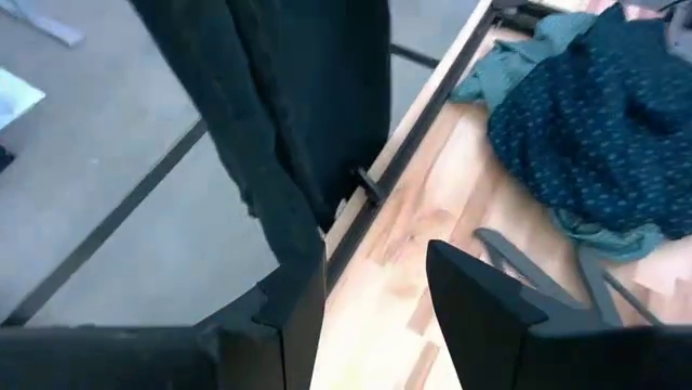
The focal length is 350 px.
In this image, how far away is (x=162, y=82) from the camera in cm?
170.1

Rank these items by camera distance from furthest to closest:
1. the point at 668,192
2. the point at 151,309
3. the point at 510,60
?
the point at 151,309
the point at 510,60
the point at 668,192

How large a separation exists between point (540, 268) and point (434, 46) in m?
1.624

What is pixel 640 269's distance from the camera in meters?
0.435

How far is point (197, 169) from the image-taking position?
1.461m

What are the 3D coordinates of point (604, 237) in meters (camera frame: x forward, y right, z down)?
(0.421, 0.312, 0.048)

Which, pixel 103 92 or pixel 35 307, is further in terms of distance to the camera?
pixel 103 92

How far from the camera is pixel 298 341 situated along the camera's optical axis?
0.068 m

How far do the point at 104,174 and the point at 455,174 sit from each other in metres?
1.523

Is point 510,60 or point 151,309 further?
point 151,309

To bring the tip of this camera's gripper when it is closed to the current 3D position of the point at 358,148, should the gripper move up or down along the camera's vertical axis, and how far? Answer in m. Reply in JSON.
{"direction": "up", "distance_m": 0.082}

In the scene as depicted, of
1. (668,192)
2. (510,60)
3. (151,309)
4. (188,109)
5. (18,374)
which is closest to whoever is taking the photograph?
(18,374)

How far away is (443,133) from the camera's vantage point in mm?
537

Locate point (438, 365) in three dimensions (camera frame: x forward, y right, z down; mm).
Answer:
(388, 100, 187)

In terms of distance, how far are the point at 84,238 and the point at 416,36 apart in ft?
5.823

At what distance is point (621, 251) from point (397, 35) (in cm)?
169.0

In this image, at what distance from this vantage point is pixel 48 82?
1711mm

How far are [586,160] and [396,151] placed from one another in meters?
0.236

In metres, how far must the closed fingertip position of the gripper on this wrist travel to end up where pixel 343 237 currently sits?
0.341

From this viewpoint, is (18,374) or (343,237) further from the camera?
(343,237)

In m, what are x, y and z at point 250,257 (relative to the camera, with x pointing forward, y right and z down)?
(1.274, -0.357, 0.215)

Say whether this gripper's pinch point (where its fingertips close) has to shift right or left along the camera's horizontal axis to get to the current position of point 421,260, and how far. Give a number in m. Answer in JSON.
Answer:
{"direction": "right", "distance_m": 0.082}

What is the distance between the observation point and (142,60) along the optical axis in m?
1.776

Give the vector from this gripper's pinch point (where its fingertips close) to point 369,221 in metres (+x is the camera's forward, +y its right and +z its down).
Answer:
(0.354, 0.017, 0.012)

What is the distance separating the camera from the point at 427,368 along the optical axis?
0.387m

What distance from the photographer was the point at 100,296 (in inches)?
48.15

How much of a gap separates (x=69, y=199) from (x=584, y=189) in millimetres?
1731
